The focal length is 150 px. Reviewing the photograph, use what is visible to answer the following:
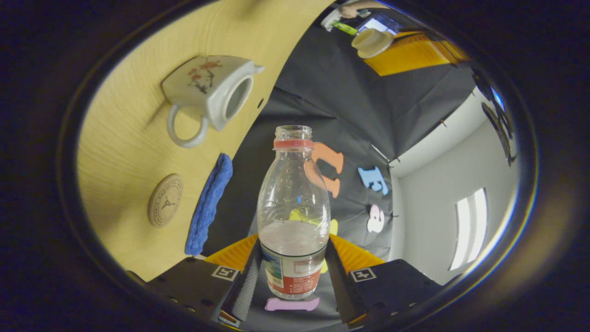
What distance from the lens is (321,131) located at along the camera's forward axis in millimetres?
780

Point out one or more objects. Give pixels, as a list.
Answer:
- water bottle (294,207)
- pale lid (371,42)
- teapot (207,91)
- coaster (165,200)

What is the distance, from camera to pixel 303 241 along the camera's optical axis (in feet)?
0.335

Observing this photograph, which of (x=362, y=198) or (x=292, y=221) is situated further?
(x=362, y=198)

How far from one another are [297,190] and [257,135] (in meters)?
0.674

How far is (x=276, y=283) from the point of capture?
0.114 m

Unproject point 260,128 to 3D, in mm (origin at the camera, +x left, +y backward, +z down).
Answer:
(157, -706, -290)

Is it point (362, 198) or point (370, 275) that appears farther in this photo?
point (362, 198)

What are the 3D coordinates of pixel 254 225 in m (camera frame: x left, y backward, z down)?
(0.160, -0.606, 0.216)

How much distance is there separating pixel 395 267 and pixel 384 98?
1.334m

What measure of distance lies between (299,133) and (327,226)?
0.084 m

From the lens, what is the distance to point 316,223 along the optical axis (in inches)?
4.13

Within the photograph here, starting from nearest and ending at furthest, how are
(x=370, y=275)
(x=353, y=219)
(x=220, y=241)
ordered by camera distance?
(x=370, y=275) < (x=220, y=241) < (x=353, y=219)

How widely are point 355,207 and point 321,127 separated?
1.727ft

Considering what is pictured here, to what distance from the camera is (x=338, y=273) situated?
0.082 meters

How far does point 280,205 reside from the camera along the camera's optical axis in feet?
0.341

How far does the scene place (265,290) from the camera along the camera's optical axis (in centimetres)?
45.4

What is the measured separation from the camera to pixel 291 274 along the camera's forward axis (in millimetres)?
105
